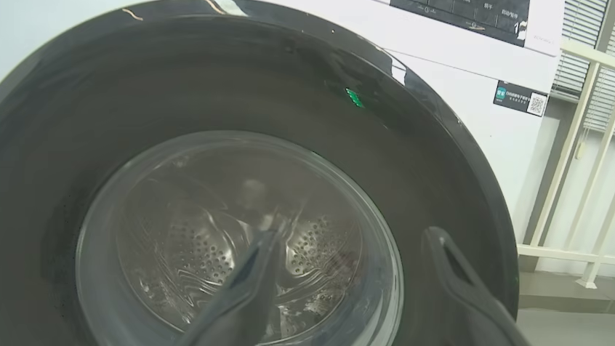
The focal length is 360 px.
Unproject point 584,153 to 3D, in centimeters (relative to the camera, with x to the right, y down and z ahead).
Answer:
(121.9, -9.5, 140.2)

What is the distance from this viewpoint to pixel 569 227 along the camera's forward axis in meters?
1.44

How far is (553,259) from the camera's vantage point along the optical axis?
4.716 feet

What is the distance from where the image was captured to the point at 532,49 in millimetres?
365

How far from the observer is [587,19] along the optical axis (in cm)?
132.8

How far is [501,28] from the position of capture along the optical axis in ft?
1.18

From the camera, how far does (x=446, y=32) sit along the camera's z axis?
35.6 centimetres

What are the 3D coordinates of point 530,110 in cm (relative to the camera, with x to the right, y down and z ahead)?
(25.1, -7.2, 37.4)

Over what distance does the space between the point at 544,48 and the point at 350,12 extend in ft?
0.72

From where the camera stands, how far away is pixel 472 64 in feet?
1.19

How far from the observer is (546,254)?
4.593 feet

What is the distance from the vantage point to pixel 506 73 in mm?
366

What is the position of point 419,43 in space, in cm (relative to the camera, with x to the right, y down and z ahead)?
(11.4, -13.0, 35.5)
